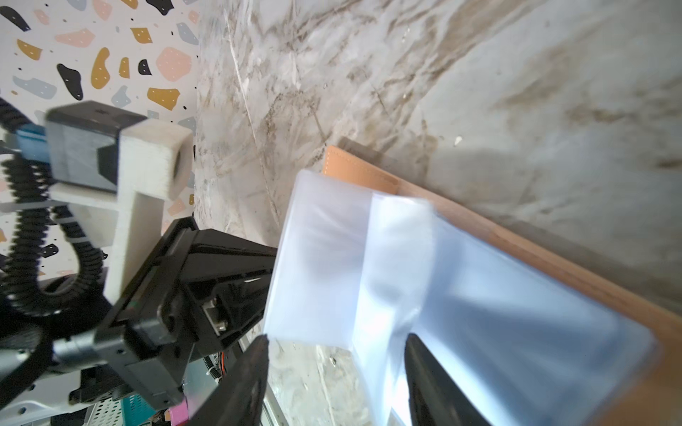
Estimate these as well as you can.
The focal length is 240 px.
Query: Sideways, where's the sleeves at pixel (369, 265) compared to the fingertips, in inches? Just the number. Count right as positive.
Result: 0.5
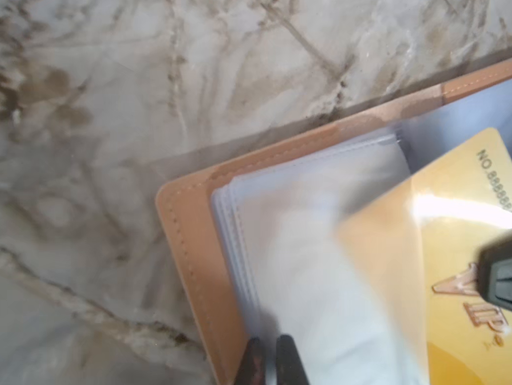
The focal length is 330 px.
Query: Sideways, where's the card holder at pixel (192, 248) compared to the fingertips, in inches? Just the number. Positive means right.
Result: -0.9
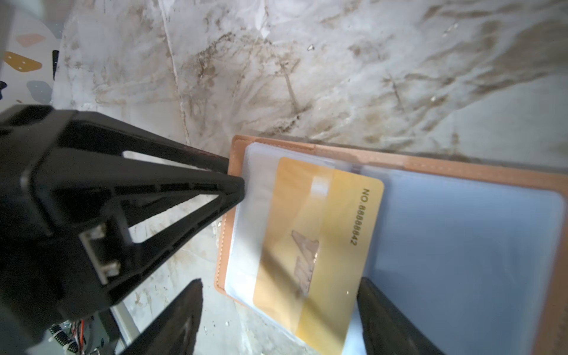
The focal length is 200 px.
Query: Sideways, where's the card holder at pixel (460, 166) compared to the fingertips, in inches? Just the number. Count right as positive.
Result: 2.9
